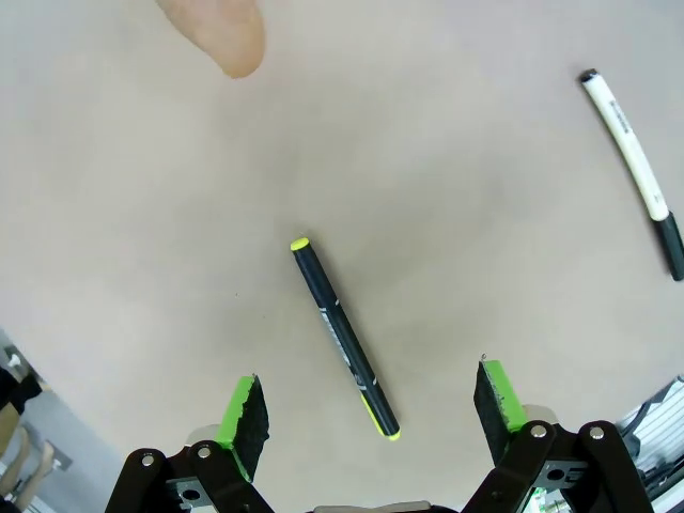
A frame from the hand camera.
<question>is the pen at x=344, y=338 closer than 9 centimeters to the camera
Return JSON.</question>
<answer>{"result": false}</answer>
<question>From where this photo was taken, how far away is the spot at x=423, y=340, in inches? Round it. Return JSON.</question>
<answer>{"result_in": 8}</answer>
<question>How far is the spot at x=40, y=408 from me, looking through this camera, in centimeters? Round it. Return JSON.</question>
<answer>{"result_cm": 160}</answer>
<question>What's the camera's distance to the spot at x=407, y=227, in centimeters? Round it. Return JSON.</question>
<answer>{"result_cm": 18}</answer>
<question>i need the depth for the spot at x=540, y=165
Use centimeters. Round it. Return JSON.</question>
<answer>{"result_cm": 16}</answer>
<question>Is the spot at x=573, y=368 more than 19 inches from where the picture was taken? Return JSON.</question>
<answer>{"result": false}</answer>
